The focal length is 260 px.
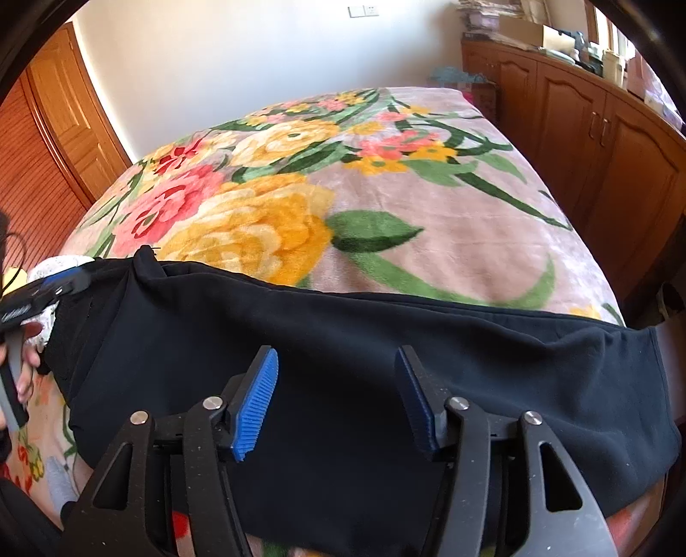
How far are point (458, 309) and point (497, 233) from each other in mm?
144

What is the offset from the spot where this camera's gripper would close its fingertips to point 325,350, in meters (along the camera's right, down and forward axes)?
(-0.010, 0.013, 0.078)

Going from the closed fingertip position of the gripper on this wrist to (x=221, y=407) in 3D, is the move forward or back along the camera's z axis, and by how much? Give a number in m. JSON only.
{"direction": "back", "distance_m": 0.052}

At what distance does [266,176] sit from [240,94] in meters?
1.40

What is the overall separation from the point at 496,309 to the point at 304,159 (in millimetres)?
429

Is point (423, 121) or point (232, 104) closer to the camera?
point (423, 121)

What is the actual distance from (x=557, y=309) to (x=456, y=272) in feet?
0.41

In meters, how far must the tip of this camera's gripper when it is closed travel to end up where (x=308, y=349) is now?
0.09

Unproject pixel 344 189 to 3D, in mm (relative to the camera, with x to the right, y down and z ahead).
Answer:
(11, -149, 378)

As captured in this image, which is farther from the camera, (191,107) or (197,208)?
(191,107)

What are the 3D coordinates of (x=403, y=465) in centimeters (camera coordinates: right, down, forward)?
(4.8, 12.6, 15.3)

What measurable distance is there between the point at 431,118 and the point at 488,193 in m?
0.32

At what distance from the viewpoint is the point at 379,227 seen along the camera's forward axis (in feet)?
1.03

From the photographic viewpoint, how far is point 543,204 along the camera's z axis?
12.54 inches

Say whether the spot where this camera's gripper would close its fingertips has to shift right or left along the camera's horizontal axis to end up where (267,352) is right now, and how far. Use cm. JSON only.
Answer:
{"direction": "left", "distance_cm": 3.2}

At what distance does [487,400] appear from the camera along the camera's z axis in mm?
165

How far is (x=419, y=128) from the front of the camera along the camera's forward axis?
48.1 cm

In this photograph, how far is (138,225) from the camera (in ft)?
1.64

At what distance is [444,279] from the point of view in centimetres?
26.0

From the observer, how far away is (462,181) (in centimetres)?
35.3

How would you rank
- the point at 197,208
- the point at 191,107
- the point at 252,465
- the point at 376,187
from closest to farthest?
the point at 252,465 → the point at 376,187 → the point at 197,208 → the point at 191,107

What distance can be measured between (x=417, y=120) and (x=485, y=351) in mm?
556

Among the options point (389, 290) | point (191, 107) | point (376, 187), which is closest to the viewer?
point (389, 290)

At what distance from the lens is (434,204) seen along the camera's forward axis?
329 millimetres

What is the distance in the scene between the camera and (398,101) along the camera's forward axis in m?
0.61

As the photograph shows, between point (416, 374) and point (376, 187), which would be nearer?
point (416, 374)

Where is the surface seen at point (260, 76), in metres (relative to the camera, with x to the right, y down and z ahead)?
(-0.473, -1.313, 1.194)
